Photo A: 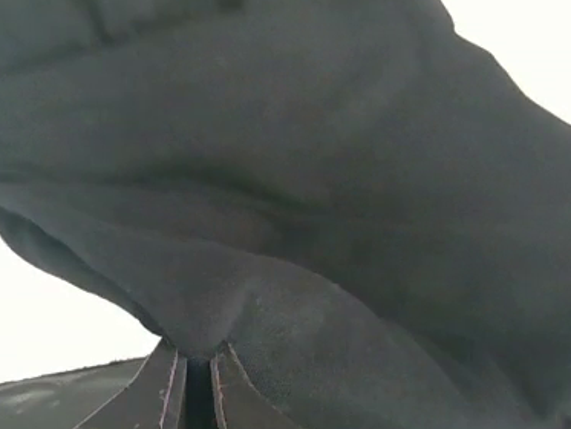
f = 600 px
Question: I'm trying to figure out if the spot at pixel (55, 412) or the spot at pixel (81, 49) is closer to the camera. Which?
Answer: the spot at pixel (81, 49)

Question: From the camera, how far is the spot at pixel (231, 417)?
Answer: about 8.9 centimetres

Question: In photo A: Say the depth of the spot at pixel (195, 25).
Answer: about 25.9 centimetres

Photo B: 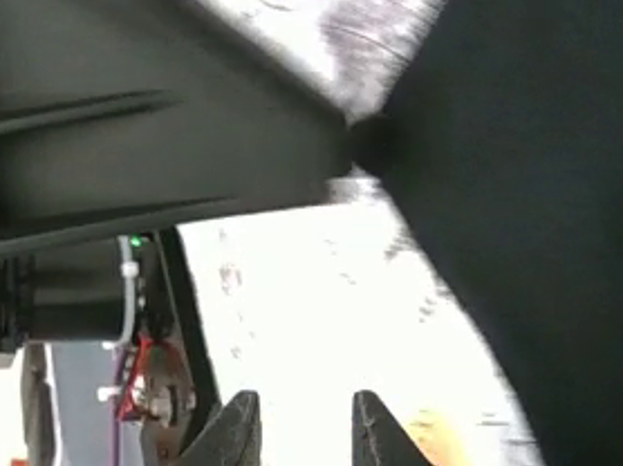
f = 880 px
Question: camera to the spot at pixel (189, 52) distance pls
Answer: about 15.8 centimetres

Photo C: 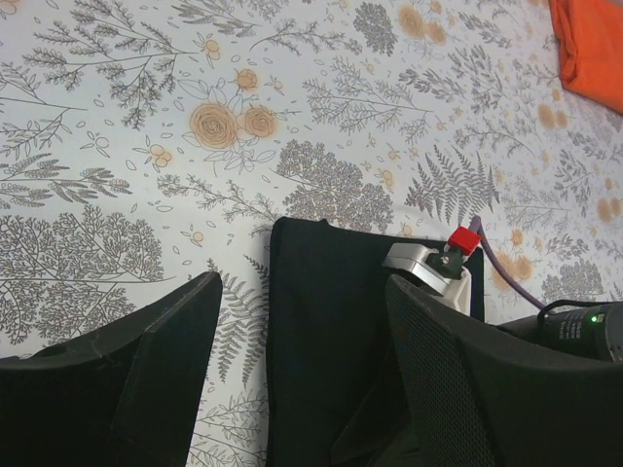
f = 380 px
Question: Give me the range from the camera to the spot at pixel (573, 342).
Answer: about 25.3 centimetres

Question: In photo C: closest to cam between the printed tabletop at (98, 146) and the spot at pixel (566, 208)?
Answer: the printed tabletop at (98, 146)

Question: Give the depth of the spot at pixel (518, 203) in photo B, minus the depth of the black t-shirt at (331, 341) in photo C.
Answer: -12.8 centimetres

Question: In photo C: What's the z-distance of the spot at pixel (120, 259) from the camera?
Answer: about 26.3 centimetres

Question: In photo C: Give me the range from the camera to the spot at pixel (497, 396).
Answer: about 6.4 centimetres

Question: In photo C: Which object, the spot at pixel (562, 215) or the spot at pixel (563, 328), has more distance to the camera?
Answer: the spot at pixel (562, 215)

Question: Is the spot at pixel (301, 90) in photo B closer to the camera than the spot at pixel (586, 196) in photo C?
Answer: yes

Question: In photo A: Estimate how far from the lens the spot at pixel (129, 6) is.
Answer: about 24.7 centimetres

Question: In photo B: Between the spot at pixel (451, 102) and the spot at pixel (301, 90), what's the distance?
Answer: about 4.5 centimetres

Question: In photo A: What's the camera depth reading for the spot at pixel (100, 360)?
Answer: about 32.6 centimetres

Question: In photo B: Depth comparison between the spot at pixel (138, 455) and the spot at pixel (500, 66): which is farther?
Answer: the spot at pixel (138, 455)

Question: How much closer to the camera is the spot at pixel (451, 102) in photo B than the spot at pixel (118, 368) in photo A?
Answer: 13.9 centimetres

